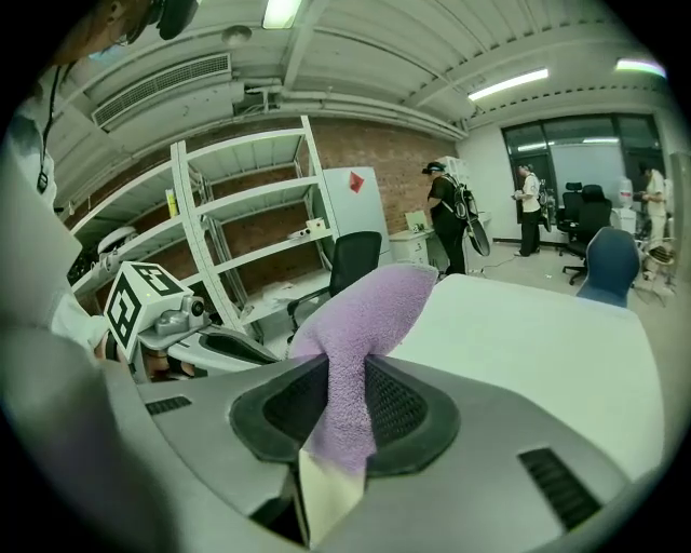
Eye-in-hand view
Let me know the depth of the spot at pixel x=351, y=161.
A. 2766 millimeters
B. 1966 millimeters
B.
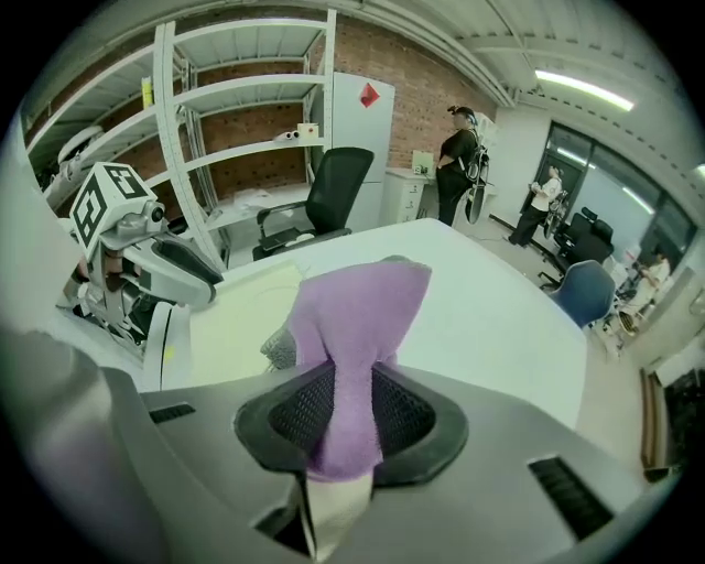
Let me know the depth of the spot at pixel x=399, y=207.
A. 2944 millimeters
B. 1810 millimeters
B.
